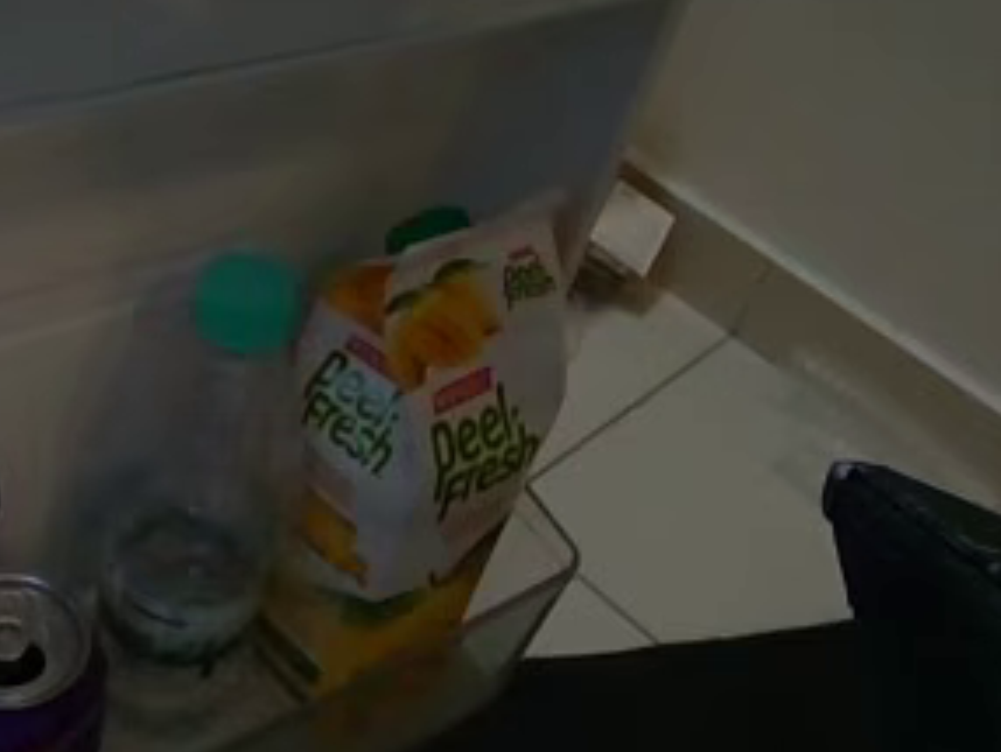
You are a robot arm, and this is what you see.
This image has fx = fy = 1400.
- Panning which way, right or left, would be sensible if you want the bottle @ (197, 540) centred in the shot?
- left
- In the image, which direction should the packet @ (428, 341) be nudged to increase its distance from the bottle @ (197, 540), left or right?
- right
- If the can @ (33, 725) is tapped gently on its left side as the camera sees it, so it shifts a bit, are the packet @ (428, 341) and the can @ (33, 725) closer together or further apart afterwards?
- closer together
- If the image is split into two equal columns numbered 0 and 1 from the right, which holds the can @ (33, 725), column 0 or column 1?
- column 1
